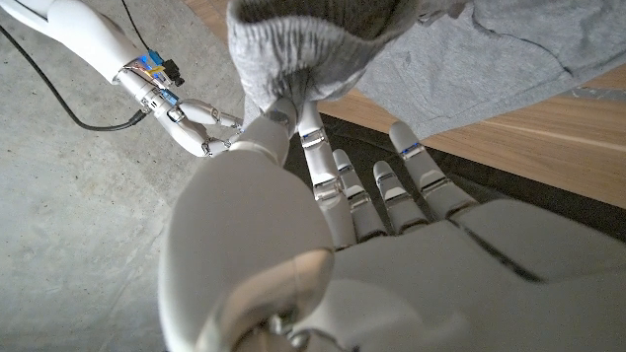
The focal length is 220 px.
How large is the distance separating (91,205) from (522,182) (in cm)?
137.3

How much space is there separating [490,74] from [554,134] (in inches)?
6.29

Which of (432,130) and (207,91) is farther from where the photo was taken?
(207,91)

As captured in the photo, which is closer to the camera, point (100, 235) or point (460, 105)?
point (460, 105)

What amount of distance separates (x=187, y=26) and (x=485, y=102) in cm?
98.5

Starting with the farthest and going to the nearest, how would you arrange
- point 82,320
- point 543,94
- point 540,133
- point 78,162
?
point 82,320
point 78,162
point 540,133
point 543,94

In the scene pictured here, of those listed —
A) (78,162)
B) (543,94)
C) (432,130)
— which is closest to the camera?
(543,94)

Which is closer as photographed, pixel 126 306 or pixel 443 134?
pixel 443 134

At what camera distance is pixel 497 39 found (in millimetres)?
278

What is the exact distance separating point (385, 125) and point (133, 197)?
103.3cm

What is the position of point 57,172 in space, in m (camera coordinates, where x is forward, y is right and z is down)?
(0.744, -0.868, -0.011)

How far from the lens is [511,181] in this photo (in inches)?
20.12

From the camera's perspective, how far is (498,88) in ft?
1.068

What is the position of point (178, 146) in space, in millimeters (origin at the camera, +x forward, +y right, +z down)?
(961, -589, -117)

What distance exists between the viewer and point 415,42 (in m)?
0.355

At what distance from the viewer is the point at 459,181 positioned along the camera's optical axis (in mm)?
572

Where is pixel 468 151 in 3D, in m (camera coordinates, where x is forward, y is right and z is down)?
(0.538, 0.379, -0.054)

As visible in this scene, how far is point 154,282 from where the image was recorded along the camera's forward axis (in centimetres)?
111.5

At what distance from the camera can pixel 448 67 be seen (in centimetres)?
35.2

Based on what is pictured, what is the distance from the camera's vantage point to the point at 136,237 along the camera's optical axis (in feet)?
3.213

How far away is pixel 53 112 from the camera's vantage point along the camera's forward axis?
69.5 cm

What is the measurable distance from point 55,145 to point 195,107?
2.303 ft

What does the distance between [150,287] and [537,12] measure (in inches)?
60.82
